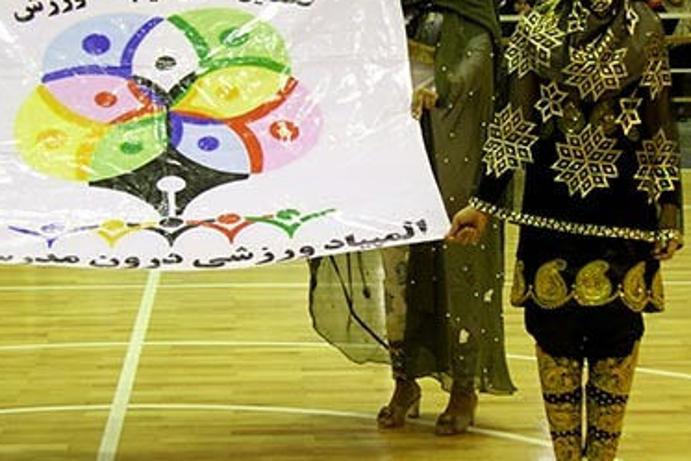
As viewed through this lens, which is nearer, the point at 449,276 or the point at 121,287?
the point at 449,276

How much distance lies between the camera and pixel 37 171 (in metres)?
4.78

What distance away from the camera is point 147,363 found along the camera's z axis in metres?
6.20

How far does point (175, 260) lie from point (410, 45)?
122 cm

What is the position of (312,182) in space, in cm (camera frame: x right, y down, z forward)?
(-10, -14, 476)

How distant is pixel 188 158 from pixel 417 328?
36.4 inches

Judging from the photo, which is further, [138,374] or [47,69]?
[138,374]

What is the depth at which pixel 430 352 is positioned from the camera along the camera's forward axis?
17.1 feet

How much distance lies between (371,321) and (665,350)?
4.93ft

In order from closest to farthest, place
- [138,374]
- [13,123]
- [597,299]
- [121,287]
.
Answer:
[597,299]
[13,123]
[138,374]
[121,287]

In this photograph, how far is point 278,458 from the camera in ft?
16.2

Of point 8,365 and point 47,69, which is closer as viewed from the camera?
point 47,69

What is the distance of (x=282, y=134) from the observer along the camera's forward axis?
16.3 feet

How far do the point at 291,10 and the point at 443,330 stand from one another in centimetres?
112

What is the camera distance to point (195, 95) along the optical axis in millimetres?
5091

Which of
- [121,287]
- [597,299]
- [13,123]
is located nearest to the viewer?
[597,299]

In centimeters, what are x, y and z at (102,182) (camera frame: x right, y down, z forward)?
(-70, -14, 477)

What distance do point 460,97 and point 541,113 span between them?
0.95 meters

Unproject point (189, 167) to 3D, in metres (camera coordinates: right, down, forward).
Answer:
(-0.46, -0.18, 4.84)

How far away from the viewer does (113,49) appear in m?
5.14

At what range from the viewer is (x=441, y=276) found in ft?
17.0

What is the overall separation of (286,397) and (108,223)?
4.40 ft

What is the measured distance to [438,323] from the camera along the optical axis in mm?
5189
